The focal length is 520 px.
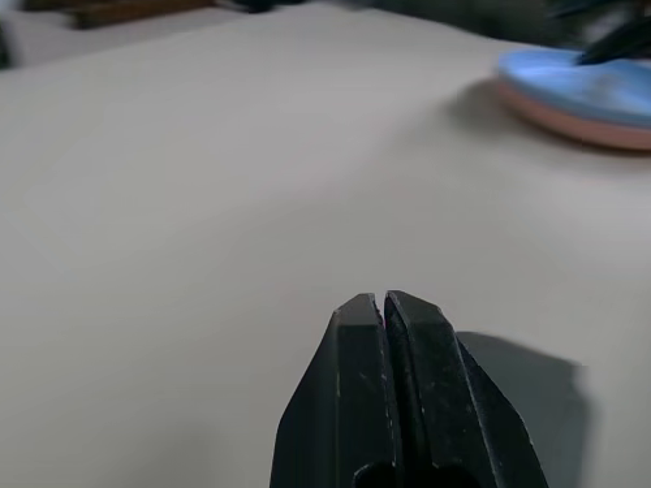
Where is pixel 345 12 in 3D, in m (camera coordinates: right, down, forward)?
(0.033, -0.372, 0.829)

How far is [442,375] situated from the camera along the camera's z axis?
0.067 m

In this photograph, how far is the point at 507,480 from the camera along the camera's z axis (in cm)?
5.6

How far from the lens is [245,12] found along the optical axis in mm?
762

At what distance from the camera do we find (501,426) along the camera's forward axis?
0.205 feet

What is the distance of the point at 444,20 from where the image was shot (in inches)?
33.42

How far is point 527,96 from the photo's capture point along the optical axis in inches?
15.61

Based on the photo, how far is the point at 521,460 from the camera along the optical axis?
59 mm

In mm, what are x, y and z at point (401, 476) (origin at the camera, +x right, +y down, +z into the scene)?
(9, 27, 59)

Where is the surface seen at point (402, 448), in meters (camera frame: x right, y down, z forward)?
(0.010, 0.025, 0.062)

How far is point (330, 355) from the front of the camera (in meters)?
0.072

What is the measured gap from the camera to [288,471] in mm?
58

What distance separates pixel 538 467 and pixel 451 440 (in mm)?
11
